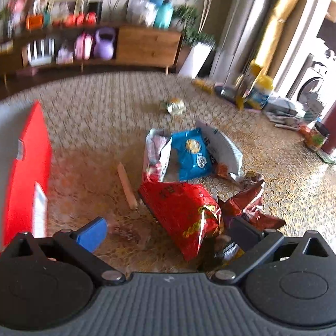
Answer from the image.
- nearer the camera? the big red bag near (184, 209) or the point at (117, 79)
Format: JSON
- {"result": "big red bag near (184, 209)"}
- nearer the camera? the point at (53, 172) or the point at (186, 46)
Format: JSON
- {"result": "point at (53, 172)"}
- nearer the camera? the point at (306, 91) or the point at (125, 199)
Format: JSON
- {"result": "point at (125, 199)"}
